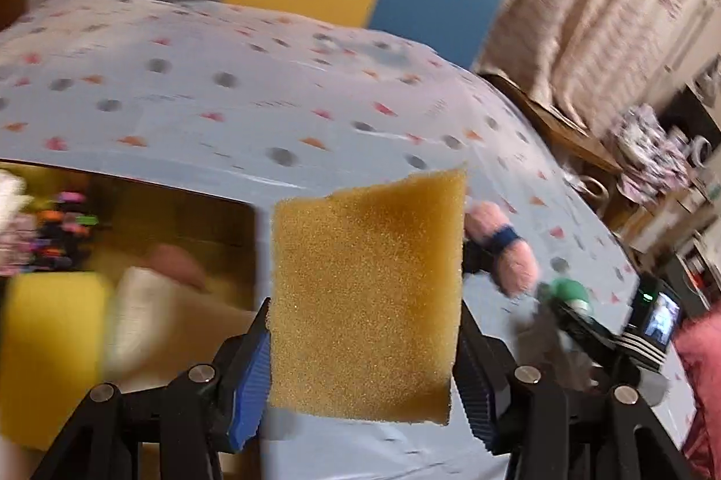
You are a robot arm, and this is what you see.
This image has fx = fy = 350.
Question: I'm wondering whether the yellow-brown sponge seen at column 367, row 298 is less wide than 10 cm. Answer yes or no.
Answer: yes

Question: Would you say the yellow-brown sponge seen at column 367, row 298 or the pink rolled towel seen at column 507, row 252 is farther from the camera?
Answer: Looks like the pink rolled towel.

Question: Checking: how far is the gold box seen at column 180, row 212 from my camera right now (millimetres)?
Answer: Depth: 245 mm.

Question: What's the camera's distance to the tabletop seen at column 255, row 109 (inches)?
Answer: Around 17.3 in.

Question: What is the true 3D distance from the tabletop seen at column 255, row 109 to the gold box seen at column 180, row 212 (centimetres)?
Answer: Approximately 23.8 cm.

